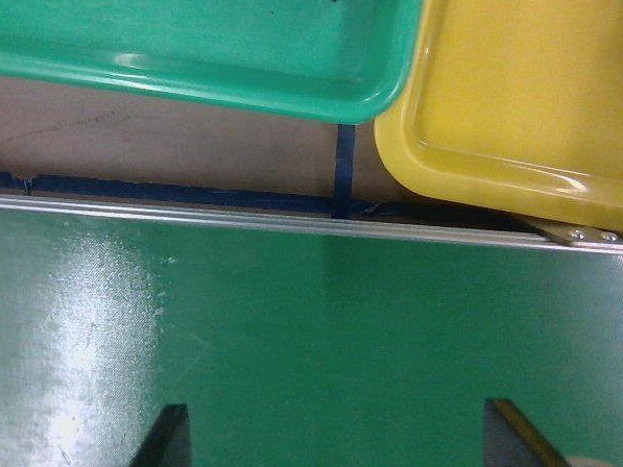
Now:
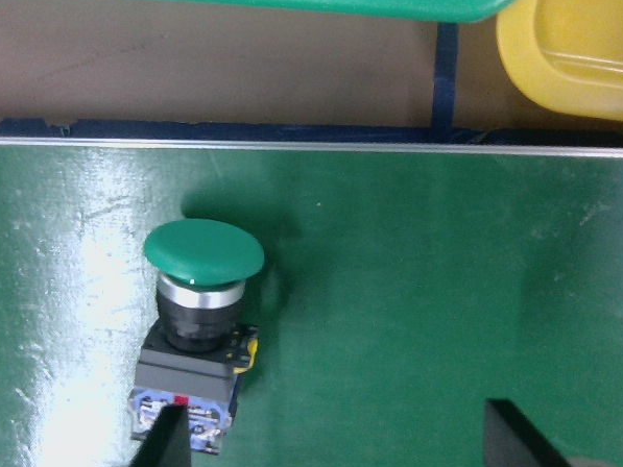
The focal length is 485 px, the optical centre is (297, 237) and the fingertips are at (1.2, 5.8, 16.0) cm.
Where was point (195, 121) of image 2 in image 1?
[138, 181]
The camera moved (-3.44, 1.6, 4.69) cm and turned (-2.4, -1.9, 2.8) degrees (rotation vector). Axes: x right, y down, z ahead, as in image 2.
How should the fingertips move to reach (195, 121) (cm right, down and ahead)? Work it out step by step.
In image 1: (138, 181)
Lens distortion: small
Corrected for the turn = (138, 181) rotated by (2.4, 1.9, -2.8) degrees = (152, 168)
Shift in y = 168 - 121 = 47 px
Pixels from centre = 168 - 237 = -69 px
Depth = (focal length * move down - pixels from centre * move ahead) / shift = (485 * 1.6 - (-69) * 4.69) / 47 = (776 - (-323.61)) / 47 = 1099.61 / 47 = 23.4 cm
Right of the camera = (x - centre x) * depth / focal length = (195 - 297) * 23.4 / 485 = -4.9 cm
Down from the camera = (y - centre y) * depth / focal length = (121 - 237) * 23.4 / 485 = -5.6 cm
Offset = (right, down, depth) - fingertips = (-4.9, -5.6, 23.4) - (1.2, 5.8, 16.0) = (-6.1, -11.4, 7.4) cm
Would closing now pinch that exact spot? no
